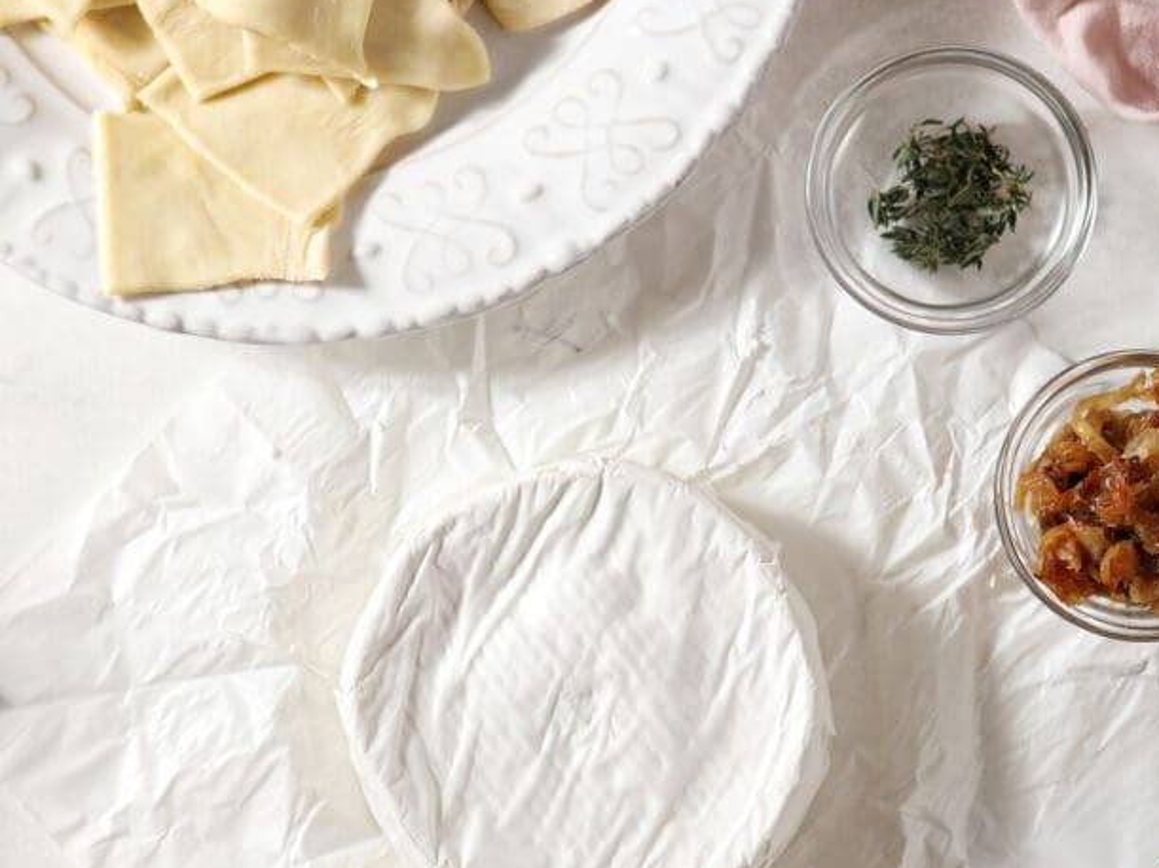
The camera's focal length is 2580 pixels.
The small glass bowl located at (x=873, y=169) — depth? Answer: 25.8 inches.
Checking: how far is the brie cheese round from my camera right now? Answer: 25.1 inches.
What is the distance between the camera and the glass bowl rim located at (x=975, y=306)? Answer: 25.4 inches.
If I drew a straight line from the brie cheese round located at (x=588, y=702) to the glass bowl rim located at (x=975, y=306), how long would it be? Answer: 5.4 inches.
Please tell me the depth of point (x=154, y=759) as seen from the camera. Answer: 25.7 inches.
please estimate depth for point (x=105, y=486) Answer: 26.1 inches.
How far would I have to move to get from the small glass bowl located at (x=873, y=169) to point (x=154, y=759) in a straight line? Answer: 9.3 inches.
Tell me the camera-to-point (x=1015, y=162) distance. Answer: 25.7 inches.
